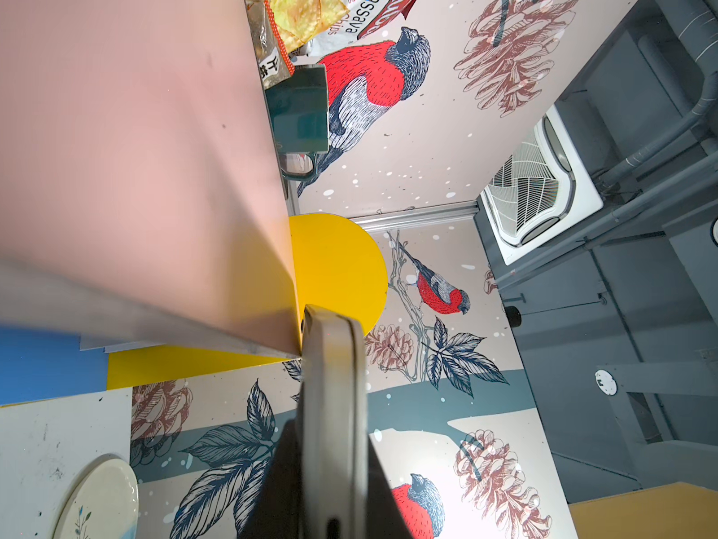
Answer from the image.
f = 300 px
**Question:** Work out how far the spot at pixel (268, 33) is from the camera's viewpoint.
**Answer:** Close to 8.6 in.

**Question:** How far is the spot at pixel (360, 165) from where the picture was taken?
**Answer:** I'd estimate 26.5 in.

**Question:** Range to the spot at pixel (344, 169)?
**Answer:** Depth: 26.5 in.

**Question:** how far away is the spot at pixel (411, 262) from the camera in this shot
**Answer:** Close to 34.4 in.

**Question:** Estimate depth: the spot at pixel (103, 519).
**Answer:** That's 19.7 in.

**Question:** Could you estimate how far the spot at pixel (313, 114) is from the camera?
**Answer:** Around 11.8 in.

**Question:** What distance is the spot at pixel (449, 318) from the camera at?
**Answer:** Maybe 33.0 in.

